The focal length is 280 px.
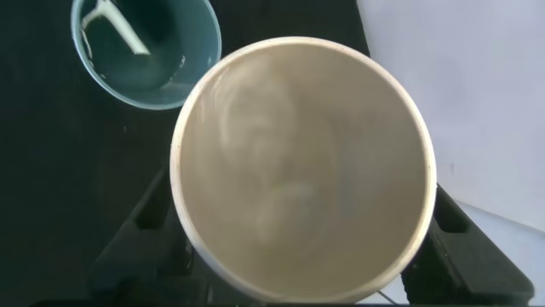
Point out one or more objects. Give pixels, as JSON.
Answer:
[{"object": "cup", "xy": [302, 166]}]

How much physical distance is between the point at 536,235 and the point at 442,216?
514 millimetres

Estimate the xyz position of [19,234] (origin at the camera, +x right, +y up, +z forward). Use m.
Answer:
(-0.195, -0.061, 0.213)

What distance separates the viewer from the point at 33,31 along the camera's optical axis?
0.620 feet

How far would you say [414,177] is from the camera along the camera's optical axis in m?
0.082

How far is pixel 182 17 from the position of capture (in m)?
0.177

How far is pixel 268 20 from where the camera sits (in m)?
0.280

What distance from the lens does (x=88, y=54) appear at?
0.207 metres

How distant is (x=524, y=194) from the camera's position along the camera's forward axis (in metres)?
0.405

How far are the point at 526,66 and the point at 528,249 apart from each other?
0.297 metres

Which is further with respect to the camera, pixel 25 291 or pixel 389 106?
pixel 25 291

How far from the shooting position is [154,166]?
257mm

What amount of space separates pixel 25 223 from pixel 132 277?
0.718ft

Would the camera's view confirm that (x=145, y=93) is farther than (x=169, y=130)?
No

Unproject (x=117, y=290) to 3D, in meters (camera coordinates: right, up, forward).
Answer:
(-0.035, -0.030, 0.062)

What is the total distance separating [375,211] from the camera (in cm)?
9.5

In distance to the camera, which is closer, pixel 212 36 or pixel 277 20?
pixel 212 36

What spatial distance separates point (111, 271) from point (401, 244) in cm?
7.3
